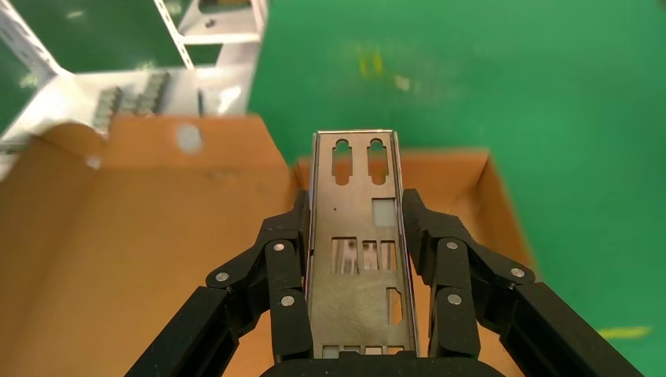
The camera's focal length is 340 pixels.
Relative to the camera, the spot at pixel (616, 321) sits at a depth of 296mm.
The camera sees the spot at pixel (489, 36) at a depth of 525mm.
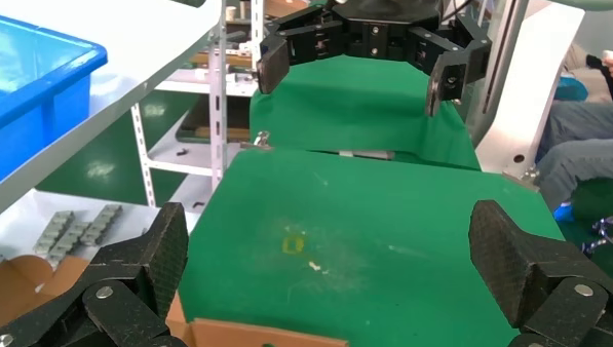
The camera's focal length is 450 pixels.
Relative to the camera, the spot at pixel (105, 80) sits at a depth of 487mm.
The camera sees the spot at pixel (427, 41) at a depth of 295mm.
